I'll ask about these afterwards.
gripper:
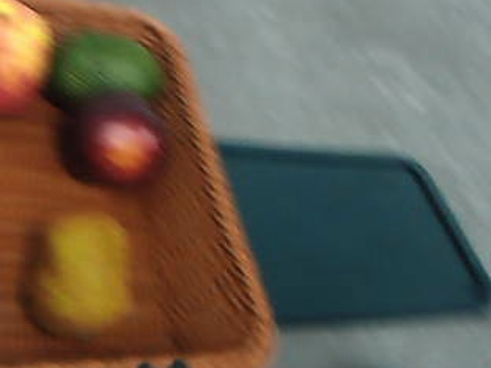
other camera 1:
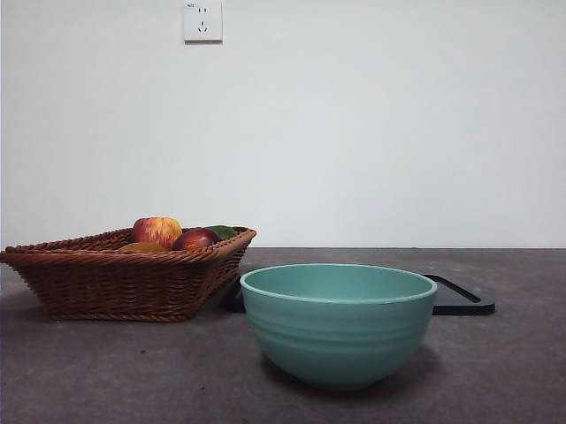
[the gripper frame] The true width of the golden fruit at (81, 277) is 5 cm.
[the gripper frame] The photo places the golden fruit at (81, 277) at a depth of 36 cm.
